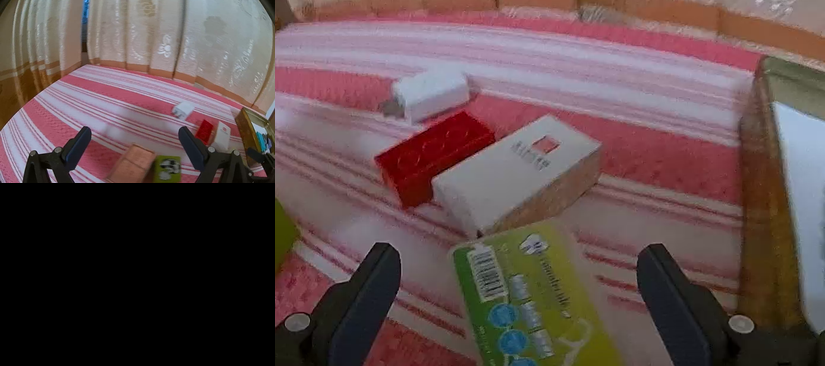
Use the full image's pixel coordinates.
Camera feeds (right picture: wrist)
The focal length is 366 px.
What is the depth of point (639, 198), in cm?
18.6
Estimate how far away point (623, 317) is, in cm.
13.6
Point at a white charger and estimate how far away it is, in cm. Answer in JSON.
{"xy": [433, 93], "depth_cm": 24.3}
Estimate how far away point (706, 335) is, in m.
0.066
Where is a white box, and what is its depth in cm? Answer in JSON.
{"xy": [516, 178], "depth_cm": 16.9}
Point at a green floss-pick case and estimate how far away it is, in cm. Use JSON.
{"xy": [540, 326], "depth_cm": 11.3}
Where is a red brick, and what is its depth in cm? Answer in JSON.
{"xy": [436, 157], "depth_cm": 19.3}
